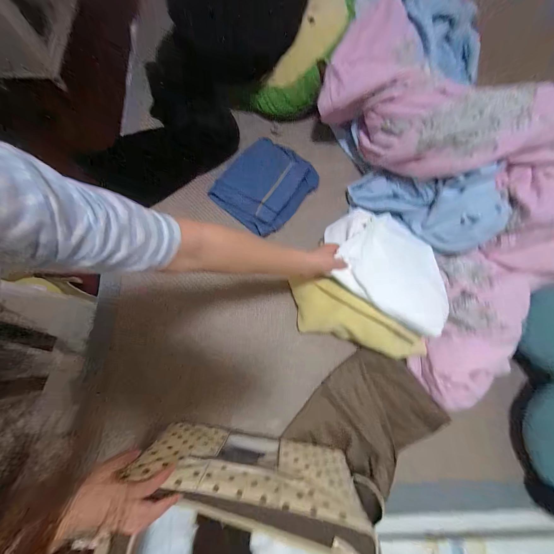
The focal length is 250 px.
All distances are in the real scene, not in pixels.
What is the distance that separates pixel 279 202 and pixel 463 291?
0.501 metres

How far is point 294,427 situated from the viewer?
0.580 meters

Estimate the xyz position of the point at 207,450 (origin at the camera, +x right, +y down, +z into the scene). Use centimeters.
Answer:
(-12.3, 30.8, 44.6)

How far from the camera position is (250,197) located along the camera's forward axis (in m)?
0.712

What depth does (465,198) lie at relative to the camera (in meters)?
0.549

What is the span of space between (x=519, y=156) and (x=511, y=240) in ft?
0.608

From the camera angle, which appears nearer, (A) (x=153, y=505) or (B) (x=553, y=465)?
(A) (x=153, y=505)

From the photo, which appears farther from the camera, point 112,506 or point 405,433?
point 405,433

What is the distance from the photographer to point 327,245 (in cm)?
51.3

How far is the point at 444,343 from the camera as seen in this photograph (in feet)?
1.820

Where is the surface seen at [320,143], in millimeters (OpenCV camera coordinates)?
(140, -431, 813)

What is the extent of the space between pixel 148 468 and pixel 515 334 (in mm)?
745

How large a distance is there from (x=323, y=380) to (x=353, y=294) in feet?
0.791

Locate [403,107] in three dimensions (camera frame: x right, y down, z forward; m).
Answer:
(0.304, -0.410, 0.607)

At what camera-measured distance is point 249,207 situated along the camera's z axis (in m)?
0.714

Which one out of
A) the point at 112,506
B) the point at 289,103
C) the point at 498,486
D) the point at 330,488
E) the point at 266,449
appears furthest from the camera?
the point at 289,103

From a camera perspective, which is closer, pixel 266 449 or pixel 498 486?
pixel 266 449

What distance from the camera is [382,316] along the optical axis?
20.52 inches

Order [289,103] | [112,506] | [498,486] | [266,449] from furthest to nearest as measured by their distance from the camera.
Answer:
[289,103] → [498,486] → [266,449] → [112,506]

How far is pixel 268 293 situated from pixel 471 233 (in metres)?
0.494

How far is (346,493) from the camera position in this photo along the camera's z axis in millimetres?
405

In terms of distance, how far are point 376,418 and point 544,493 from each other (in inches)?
15.29

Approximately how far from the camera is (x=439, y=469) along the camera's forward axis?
59.9 centimetres
